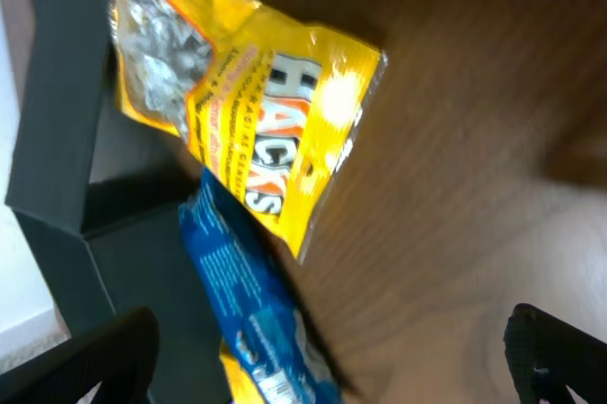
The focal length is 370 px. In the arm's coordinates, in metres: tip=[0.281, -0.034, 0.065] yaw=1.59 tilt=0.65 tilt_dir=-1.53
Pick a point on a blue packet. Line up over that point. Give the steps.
Blue packet: at (259, 315)
Going straight down, the gripper lands at: (440, 222)
Gap right in the picture ≈ -0.089 m
Gap up in the picture ≈ -0.081 m
Picture right, in the arm's axes = (cos(yaw), sin(yaw)) = (cos(1.59), sin(1.59)) = (-0.019, 1.000)
Picture up, in the arm's axes = (-sin(yaw), cos(yaw)) = (-1.000, -0.019)
Move = gap right × picture right + gap up × picture up = -0.089 × (-0.019, 1.000) + (-0.081) × (-1.000, -0.019) = (0.083, -0.087) m
Target = tip + move = (0.281, -0.034) + (0.083, -0.087) = (0.364, -0.121) m
Distance to move = √(0.083² + (-0.087)²) = 0.120 m
Lined up to begin with (within 0.02 m)? 0.120 ≥ 0.02, so no
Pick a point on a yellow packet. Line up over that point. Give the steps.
Yellow packet: at (252, 82)
Going straight down, the gripper lands at: (440, 222)
Gap right in the picture ≈ -0.076 m
Gap up in the picture ≈ 0.052 m
Picture right, in the arm's axes = (cos(yaw), sin(yaw)) = (cos(1.59), sin(1.59)) = (-0.019, 1.000)
Picture up, in the arm's axes = (-sin(yaw), cos(yaw)) = (-1.000, -0.019)
Move = gap right × picture right + gap up × picture up = -0.076 × (-0.019, 1.000) + 0.052 × (-1.000, -0.019) = (-0.051, -0.077) m
Target = tip + move = (0.281, -0.034) + (-0.051, -0.077) = (0.230, -0.111) m
Distance to move = √((-0.051)² + (-0.077)²) = 0.092 m
Lined up to begin with (within 0.02 m)? 0.092 ≥ 0.02, so no
